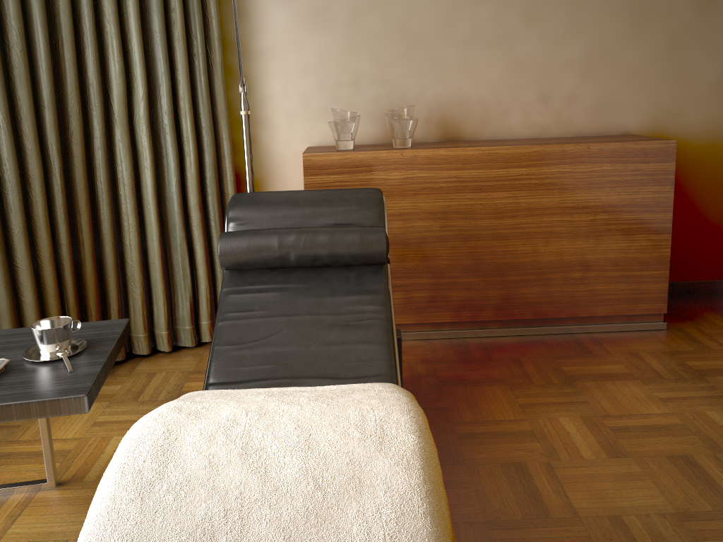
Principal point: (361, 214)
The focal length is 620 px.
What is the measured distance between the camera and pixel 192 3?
2.77m

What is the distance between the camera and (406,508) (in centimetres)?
104

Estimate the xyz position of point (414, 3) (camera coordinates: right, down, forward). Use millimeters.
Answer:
(259, -1044, 3073)

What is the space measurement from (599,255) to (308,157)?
1407 millimetres

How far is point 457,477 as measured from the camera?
74.0 inches

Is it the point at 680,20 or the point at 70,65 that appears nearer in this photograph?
the point at 70,65

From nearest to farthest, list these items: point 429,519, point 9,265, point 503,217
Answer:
point 429,519
point 9,265
point 503,217

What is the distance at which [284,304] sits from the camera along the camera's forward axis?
203 centimetres

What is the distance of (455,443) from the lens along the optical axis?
6.76 ft

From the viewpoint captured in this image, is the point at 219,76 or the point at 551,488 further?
the point at 219,76

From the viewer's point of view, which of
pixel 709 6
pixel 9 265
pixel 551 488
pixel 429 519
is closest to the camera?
pixel 429 519

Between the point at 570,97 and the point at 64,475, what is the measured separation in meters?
2.73

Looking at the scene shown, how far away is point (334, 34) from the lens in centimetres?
309

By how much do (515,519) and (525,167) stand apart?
1.55 m

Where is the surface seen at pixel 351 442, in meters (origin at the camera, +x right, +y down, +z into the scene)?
(-0.02, 0.42, 1.16)

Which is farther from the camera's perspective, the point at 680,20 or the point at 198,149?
the point at 680,20

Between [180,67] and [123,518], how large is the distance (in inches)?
83.0

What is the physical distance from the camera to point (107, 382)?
2609 mm

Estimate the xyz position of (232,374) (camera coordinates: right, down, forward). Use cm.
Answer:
(-38, 47, 183)

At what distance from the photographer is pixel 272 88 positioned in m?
3.13

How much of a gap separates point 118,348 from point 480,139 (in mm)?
2121

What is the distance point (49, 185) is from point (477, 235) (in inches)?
71.3

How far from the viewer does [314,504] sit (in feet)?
3.43
